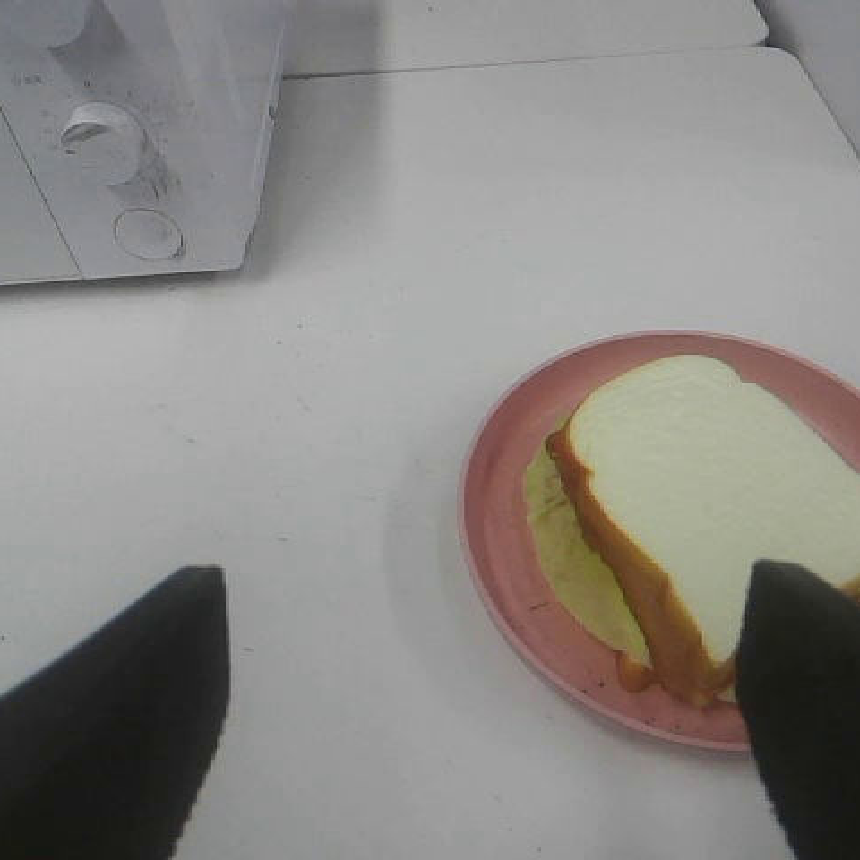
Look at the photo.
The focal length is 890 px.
(1) Tell me whether the jaws would still fall short of the round pink plate at (x=511, y=450) once pushed 20 cm along their axis. Return a boolean.
Solution: true
(2) For alignment with the sandwich at (x=726, y=511), would you move the gripper left or right?
Solution: right
(3) Left or right of the gripper: the round pink plate at (x=511, y=450)?
Solution: right
(4) how far ahead along the gripper direction is the sandwich at (x=726, y=511)
[centimetres]
Solution: 21.2
